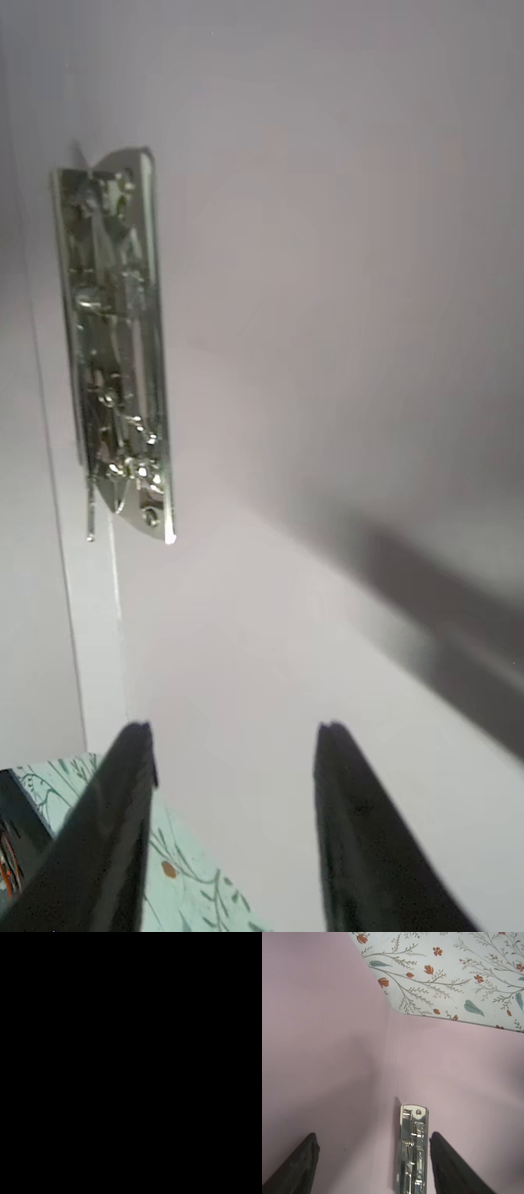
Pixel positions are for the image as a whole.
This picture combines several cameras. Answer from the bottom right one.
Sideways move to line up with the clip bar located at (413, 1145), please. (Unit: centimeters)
right by 4.1

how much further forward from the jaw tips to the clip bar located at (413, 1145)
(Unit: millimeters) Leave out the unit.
41

